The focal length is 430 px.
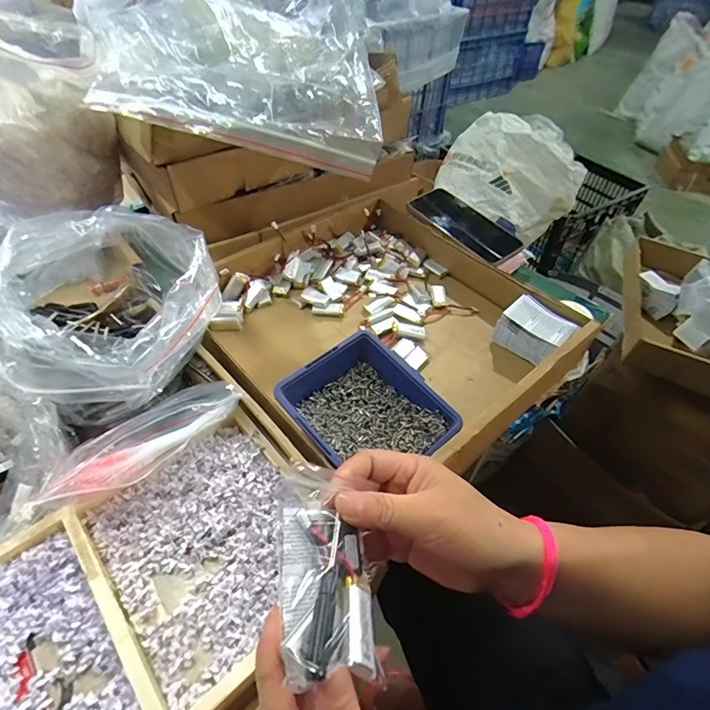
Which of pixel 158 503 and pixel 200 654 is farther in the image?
pixel 158 503

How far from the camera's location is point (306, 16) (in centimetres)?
53.4

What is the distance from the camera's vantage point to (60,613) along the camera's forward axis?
1.024ft

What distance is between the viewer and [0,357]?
0.354 meters

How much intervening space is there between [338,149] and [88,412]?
360 millimetres

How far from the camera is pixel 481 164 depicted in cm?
121.4

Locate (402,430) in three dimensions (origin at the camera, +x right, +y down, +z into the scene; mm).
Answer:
(46, 73, 407)

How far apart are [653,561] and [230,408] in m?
0.336

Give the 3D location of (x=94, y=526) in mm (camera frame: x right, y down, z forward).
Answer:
(-214, 141, 350)

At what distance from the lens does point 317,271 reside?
0.591 metres

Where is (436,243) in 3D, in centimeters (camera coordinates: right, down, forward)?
(11.5, -15.8, 60.4)

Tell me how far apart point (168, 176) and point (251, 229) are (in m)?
0.138

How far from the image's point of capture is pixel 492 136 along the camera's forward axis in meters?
1.201

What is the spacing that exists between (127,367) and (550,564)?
334 millimetres

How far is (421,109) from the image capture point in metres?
1.668

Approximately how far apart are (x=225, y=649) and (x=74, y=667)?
0.102 metres

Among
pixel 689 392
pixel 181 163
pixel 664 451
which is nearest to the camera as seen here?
pixel 181 163

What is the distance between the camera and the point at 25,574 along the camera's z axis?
0.323 metres

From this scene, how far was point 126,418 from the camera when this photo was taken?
0.405 m

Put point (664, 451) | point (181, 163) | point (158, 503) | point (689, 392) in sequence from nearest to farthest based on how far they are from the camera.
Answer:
point (158, 503)
point (181, 163)
point (689, 392)
point (664, 451)

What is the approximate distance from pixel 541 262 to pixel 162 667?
168.0 centimetres

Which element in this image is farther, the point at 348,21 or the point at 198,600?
the point at 348,21
